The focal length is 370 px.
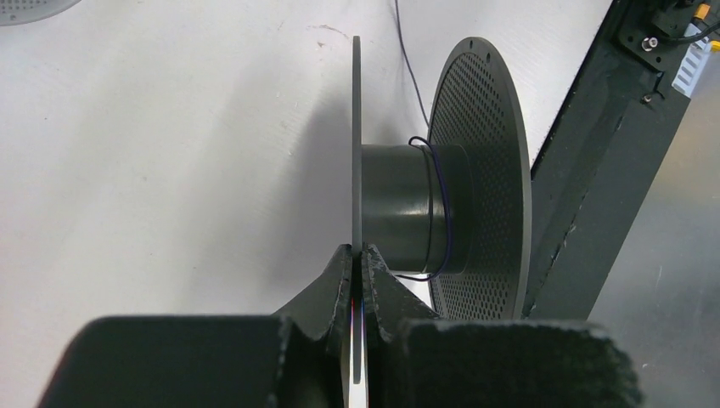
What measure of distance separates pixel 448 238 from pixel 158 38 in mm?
278

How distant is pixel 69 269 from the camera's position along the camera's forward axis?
29.1cm

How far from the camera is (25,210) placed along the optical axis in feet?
0.929

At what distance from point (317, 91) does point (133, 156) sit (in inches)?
6.31

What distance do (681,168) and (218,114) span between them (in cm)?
48.0

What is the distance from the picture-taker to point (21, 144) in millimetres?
281

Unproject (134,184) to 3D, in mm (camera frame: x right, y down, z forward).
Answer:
(-187, -19, 297)

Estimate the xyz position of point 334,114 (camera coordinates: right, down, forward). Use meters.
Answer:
(-0.027, -0.083, 0.325)

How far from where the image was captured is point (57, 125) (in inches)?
11.19

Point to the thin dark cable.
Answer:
[448, 223]

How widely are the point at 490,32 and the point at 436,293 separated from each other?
0.254 meters

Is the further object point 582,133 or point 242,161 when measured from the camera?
point 582,133

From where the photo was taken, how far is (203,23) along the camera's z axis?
301 millimetres

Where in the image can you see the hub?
(399, 208)

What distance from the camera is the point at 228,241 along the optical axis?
31.3 cm

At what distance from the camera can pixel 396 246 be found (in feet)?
0.691

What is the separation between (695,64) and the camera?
1.303 feet

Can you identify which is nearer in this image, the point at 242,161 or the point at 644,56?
the point at 242,161
